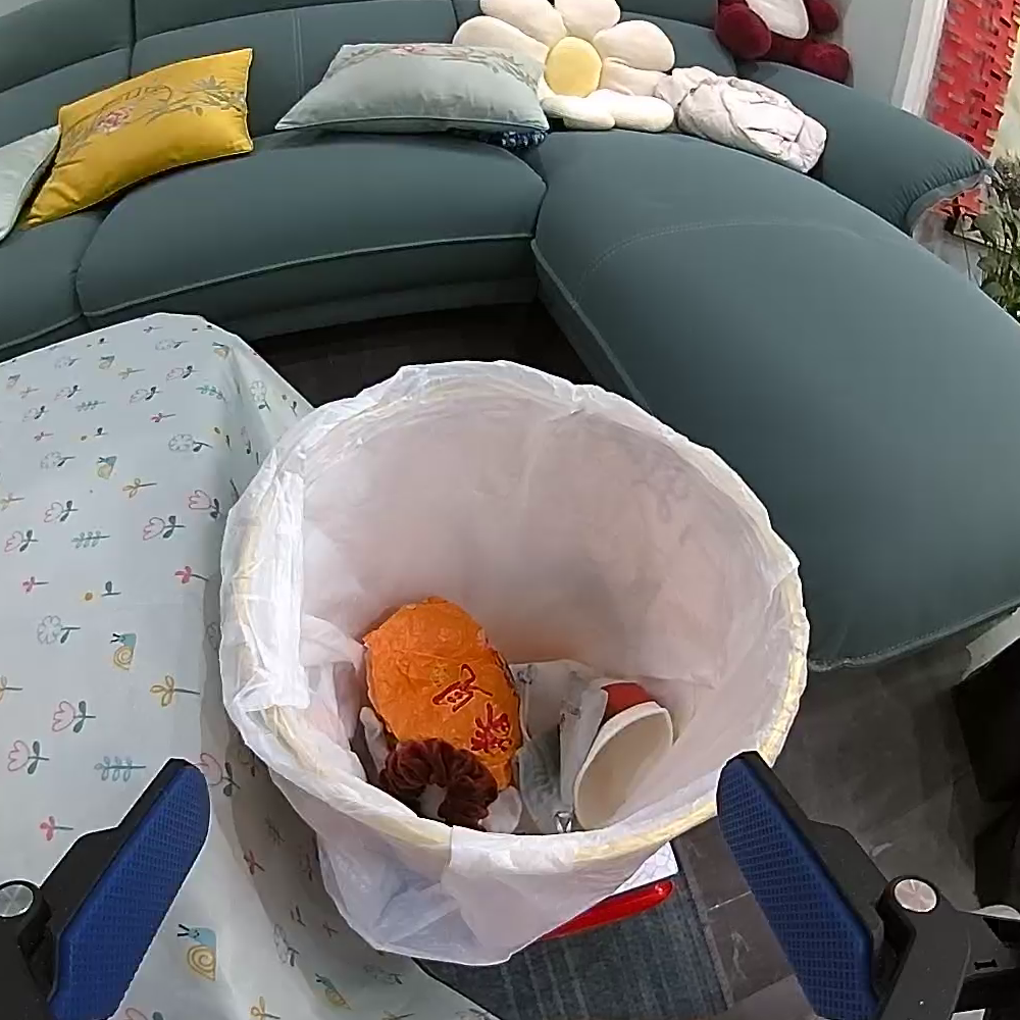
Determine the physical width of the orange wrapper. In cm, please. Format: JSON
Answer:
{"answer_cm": 8.6}
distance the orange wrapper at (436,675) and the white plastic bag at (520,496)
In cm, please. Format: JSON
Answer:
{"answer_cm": 12.3}
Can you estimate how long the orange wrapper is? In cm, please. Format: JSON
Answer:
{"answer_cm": 12.6}
